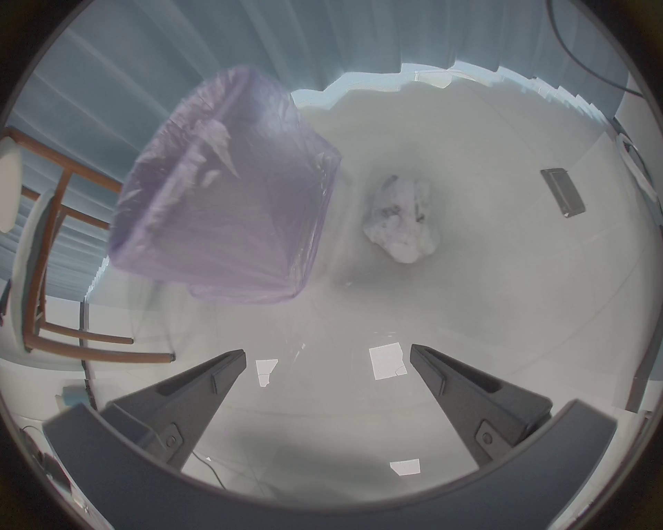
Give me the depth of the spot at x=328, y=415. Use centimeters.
Approx. 22.4 cm.
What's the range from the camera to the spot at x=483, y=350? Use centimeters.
Approx. 18.5 cm.
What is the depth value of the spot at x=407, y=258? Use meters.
Approx. 0.233 m.
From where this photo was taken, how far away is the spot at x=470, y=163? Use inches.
Approx. 9.4 in.
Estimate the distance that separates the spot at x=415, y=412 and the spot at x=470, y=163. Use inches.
Approx. 16.4 in.
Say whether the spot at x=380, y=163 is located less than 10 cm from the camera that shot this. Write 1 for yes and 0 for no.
0
